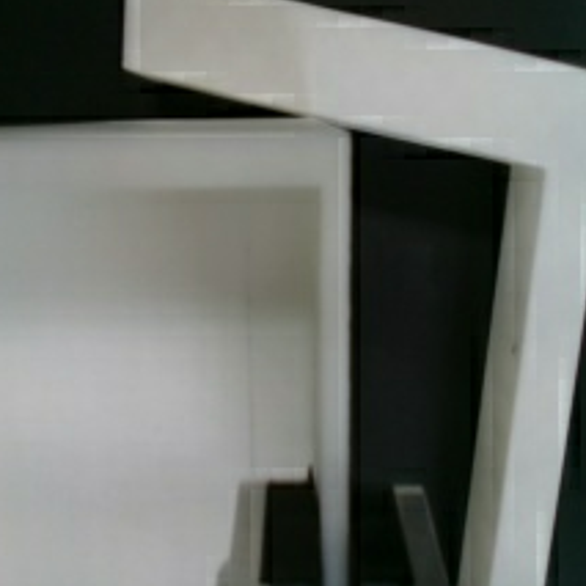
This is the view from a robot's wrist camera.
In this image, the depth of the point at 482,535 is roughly 6.9 inches.
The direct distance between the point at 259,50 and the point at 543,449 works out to 5.1 inches.
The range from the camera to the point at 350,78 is 5.9 inches.
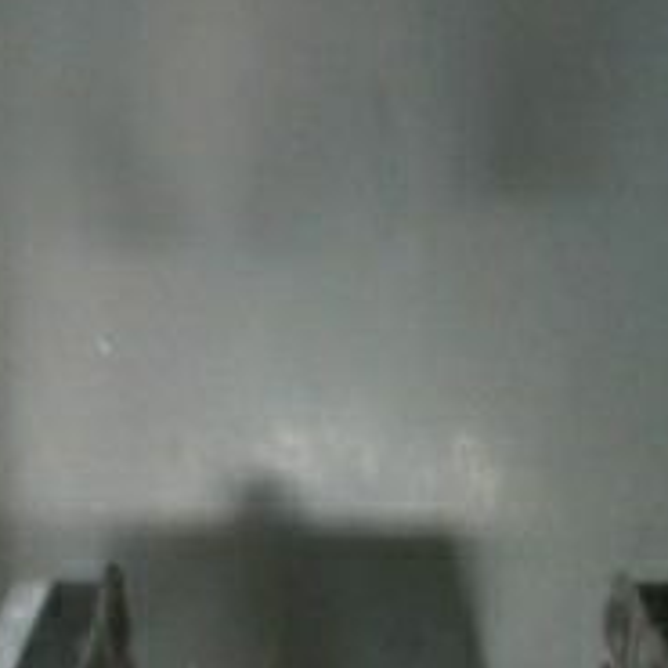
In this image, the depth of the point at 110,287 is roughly 4.2 inches.
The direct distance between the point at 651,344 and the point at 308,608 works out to 3.1 inches.
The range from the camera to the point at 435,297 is 4.4 inches.
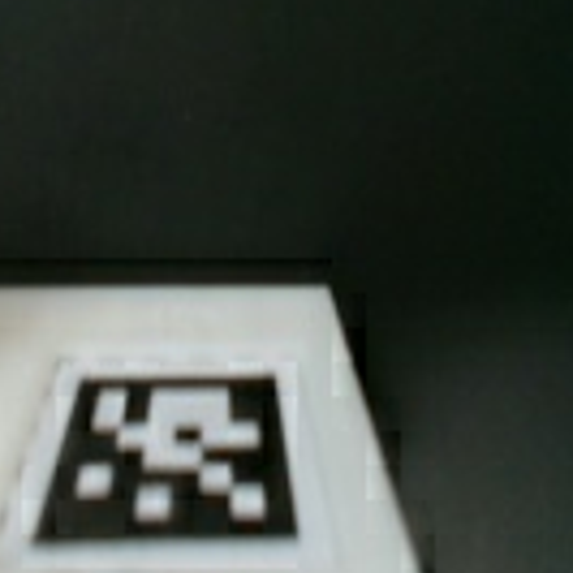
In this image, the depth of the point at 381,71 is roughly 3.4 inches.
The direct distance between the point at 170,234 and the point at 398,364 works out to 1.3 inches.
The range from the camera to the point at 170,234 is 3.4 inches.
